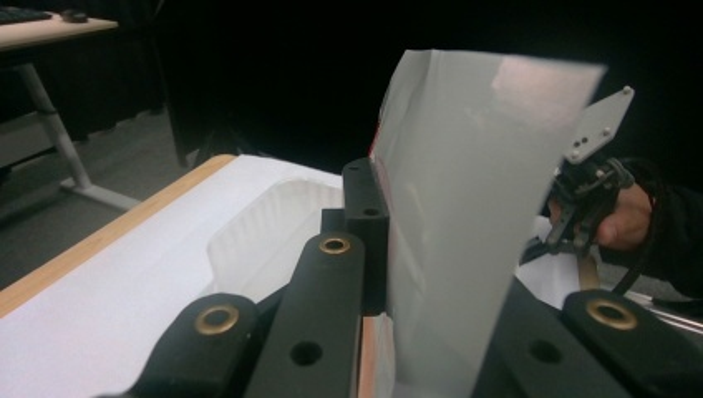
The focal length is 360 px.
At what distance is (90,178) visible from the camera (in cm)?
175.6

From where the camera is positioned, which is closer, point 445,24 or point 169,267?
point 169,267

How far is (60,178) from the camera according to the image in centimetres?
175.4

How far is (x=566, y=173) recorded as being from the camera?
33.9 cm

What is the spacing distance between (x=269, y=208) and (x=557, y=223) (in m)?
0.278

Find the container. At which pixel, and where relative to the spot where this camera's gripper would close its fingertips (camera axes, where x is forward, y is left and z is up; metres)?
(274, 232), offset (0.256, 0.088, -0.029)

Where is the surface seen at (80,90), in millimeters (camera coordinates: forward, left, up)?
(2015, 1526, 612)

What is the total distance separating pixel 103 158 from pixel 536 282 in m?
2.207

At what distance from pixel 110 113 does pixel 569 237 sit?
2583 mm

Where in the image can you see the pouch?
(465,224)

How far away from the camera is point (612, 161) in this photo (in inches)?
12.35

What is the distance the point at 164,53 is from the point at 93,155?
955 millimetres

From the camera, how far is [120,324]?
0.336 metres

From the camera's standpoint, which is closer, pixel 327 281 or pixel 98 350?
pixel 327 281

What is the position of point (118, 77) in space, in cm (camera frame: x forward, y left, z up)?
(219.1, 142.3, 74.7)

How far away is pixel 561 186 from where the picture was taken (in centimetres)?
34.2

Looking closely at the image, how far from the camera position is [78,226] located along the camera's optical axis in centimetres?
145.6

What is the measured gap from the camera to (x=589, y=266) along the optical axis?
1.301 ft

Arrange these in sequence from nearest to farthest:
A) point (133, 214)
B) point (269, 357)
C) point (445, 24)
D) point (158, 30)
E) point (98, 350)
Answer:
point (269, 357) → point (98, 350) → point (133, 214) → point (445, 24) → point (158, 30)
